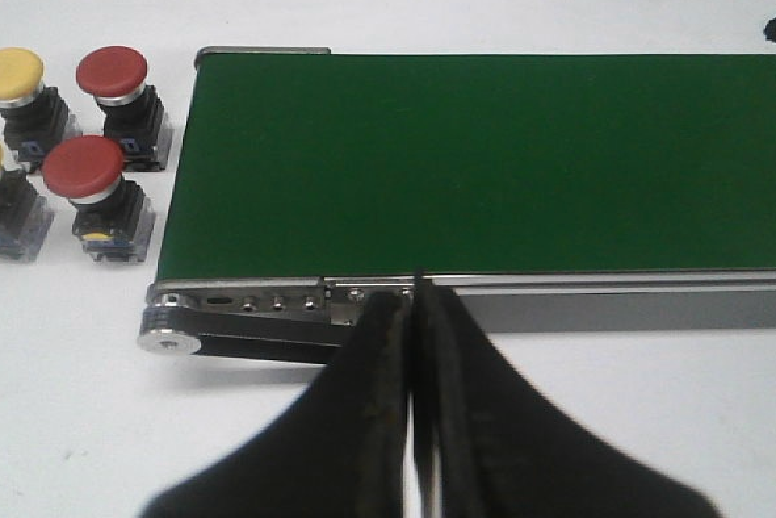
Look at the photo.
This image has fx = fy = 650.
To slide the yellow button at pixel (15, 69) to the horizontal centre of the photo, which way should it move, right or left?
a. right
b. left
a.
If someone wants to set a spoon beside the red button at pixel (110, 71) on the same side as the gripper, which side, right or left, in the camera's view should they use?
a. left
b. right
b.
